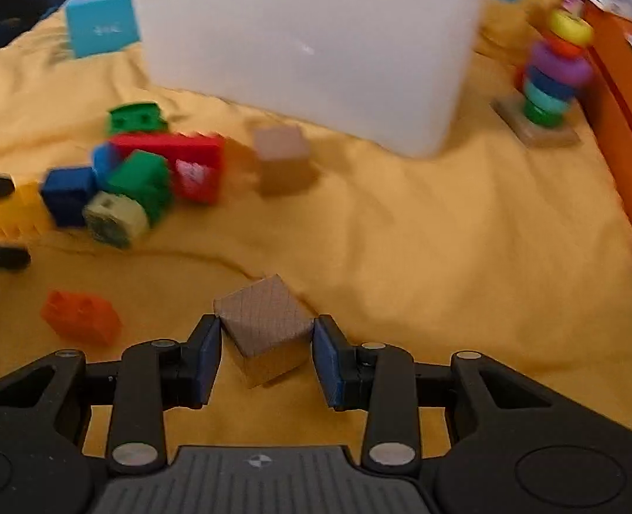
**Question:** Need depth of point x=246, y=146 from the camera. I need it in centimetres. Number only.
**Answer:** 26.7

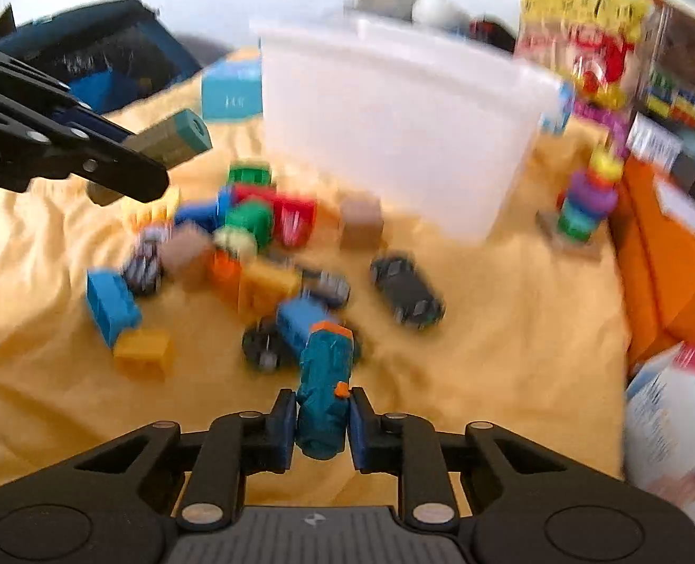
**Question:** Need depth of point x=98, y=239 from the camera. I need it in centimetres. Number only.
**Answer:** 26.6

